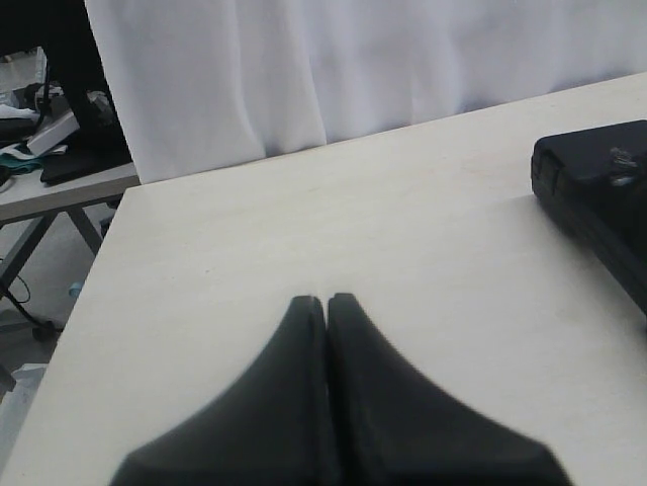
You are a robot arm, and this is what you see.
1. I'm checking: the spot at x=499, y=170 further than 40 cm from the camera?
yes
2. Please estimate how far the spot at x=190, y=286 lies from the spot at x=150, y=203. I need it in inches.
I'd say 8.0 in.
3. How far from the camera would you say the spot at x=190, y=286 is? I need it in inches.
That's 18.1 in.
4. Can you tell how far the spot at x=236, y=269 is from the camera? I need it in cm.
It's about 46.9 cm away.
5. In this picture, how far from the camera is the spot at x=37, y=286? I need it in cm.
About 167.4 cm.
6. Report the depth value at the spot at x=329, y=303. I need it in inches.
It's 4.2 in away.
